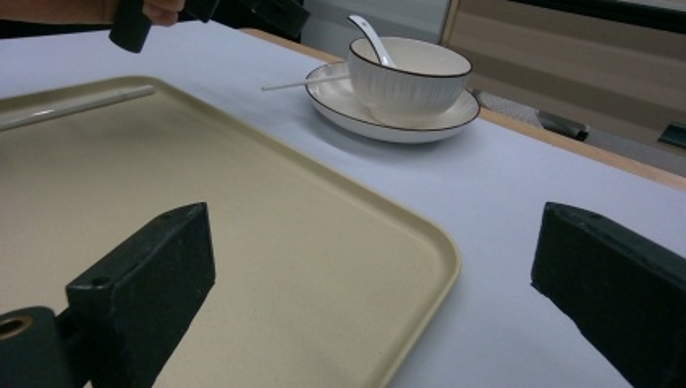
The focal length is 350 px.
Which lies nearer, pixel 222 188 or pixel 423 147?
pixel 222 188

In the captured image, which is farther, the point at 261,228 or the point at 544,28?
the point at 544,28

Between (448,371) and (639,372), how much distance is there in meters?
0.108

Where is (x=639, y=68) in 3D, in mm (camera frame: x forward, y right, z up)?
(1040, 890, 377)

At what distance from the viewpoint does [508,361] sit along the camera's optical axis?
170 millimetres

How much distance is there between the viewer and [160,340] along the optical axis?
70 millimetres

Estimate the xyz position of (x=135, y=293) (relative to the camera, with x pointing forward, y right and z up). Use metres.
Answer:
(0.061, -0.036, -0.017)

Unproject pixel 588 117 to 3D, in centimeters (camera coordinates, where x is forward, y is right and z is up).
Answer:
(117.5, 83.2, 26.3)

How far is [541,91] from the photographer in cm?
123.8

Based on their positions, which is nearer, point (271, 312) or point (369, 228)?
point (271, 312)

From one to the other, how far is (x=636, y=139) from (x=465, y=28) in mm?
686

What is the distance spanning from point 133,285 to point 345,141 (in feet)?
0.912

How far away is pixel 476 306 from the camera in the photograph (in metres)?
0.194

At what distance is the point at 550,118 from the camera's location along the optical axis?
1729 mm

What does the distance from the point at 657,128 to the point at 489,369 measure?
1.305 metres

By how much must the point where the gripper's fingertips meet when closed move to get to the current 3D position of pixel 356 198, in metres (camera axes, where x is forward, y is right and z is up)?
(0.138, 0.002, 0.006)

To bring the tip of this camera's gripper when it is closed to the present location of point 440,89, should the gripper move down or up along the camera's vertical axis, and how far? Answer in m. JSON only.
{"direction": "up", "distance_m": 0.096}

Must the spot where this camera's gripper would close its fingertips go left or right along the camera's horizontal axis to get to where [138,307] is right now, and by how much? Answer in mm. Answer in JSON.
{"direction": "left", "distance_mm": 45}

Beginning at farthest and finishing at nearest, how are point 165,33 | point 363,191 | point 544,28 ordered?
point 544,28, point 165,33, point 363,191

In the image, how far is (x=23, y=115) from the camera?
29.0cm

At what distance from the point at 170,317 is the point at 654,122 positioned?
142.8 cm

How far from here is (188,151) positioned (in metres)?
0.281

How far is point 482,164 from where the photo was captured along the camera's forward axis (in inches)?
12.69

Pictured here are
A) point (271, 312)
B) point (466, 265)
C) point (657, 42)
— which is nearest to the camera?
point (271, 312)

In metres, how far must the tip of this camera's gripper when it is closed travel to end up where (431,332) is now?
0.097

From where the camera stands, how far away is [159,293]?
0.069m

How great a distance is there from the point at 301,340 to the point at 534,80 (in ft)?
4.483
